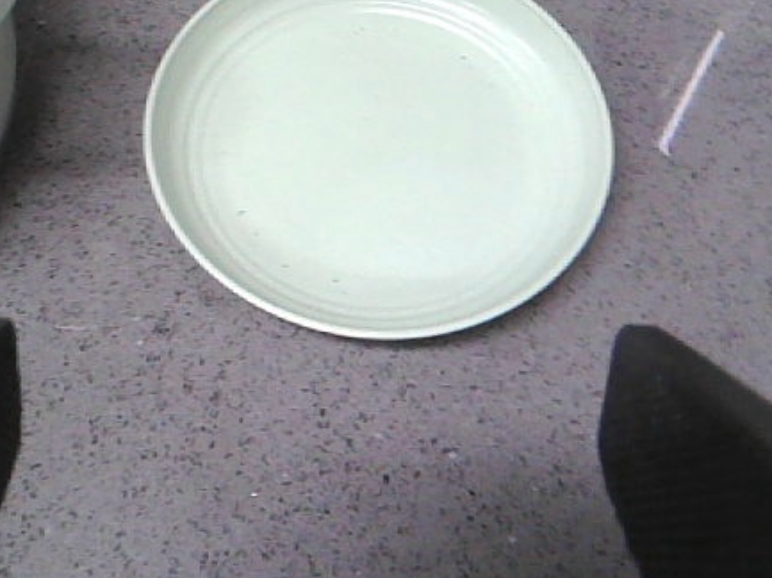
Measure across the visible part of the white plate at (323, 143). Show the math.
True size ≈ 19.3 cm
Edge pixels: (145, 143), (610, 143)
Apparent size = 610 − 145 = 465 px
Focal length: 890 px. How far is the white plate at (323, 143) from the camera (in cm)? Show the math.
Distance = focal length × true size / apparent size = 890 × 19.3 / 465 = 36.9 cm
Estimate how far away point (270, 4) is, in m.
0.420
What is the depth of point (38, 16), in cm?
44.0
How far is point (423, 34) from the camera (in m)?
0.420
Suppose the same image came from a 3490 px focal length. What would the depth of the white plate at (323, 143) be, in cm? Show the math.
Distance = focal length × true size / apparent size = 3490 × 19.3 / 465 = 144.9 cm
